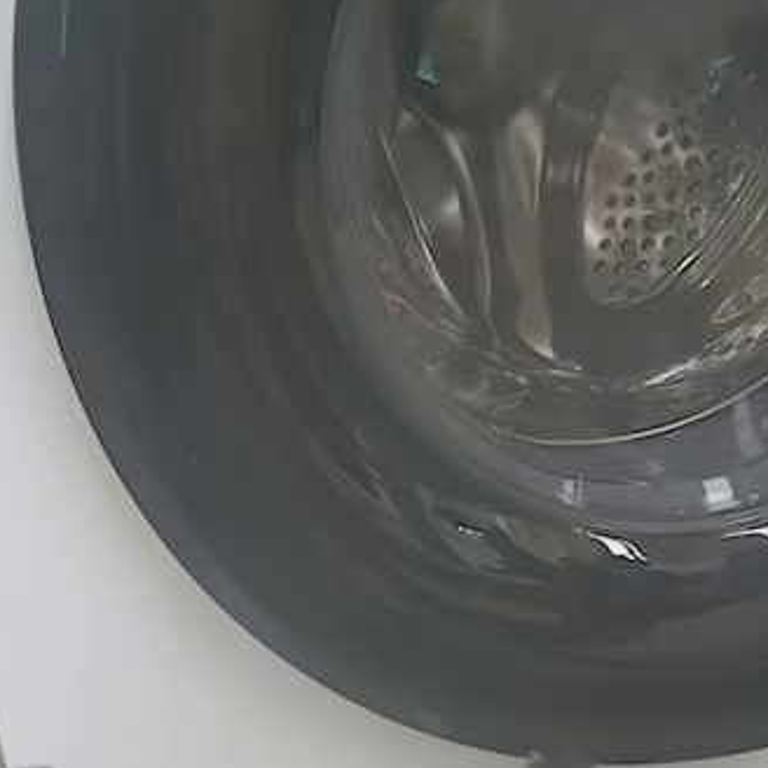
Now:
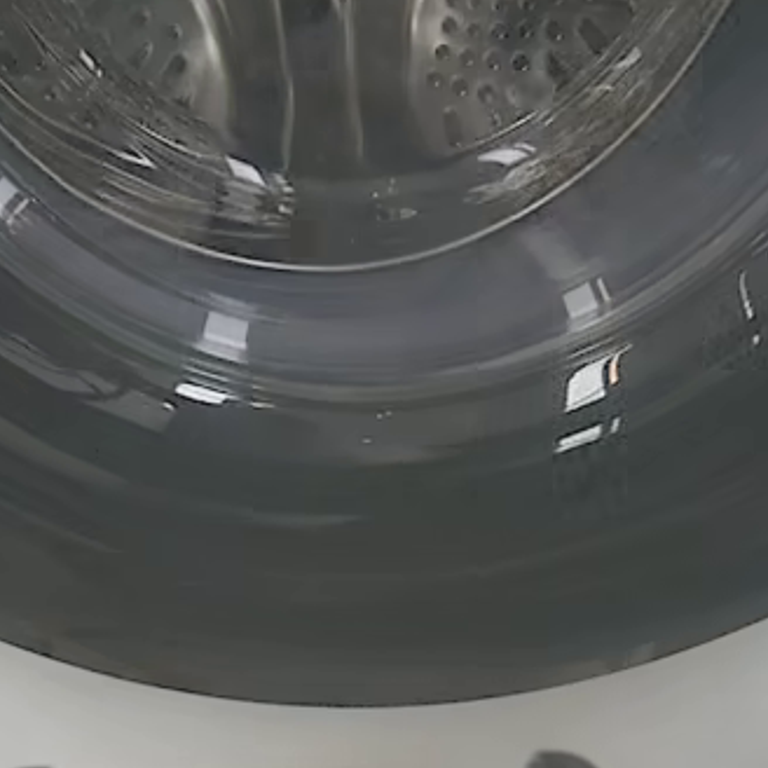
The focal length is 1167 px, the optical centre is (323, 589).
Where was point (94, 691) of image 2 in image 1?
out of view
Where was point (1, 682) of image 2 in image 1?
out of view
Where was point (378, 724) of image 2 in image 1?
out of view
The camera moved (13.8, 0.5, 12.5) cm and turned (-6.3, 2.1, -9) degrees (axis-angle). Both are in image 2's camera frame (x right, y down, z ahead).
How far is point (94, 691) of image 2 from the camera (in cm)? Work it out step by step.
In image 1: out of view, so can't triangulate
Estimated depth ~ 43.3 cm
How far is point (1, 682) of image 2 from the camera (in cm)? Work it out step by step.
In image 1: out of view, so can't triangulate
Estimated depth ~ 42.7 cm
